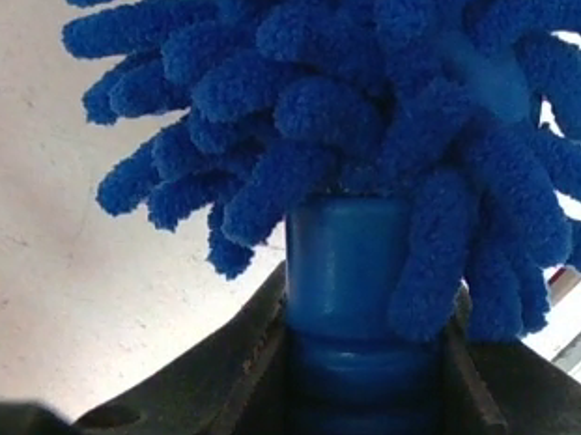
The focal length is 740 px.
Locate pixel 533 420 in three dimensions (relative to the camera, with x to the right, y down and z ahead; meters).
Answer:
(0.024, 0.020, 0.071)

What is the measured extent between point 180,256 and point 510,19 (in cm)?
13.7

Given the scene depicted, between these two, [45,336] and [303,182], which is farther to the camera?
[45,336]

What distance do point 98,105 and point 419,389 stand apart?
0.07 meters

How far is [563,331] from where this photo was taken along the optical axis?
0.656ft

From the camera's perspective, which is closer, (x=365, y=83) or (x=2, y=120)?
(x=365, y=83)

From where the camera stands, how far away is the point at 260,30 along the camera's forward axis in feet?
0.32

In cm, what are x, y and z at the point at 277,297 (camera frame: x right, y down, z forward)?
(-0.2, 1.3, 12.4)

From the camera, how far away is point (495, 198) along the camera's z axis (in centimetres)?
10.0

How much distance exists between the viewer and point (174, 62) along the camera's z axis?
4.07 inches

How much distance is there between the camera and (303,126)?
96 millimetres

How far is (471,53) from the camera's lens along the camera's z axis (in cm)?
9.9

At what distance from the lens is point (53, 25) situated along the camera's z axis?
20.0cm

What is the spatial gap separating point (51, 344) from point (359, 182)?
15.8cm

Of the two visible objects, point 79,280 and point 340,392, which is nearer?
point 340,392

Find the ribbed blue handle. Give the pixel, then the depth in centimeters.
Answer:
[357, 305], 10.4 centimeters

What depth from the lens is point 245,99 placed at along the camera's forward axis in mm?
98
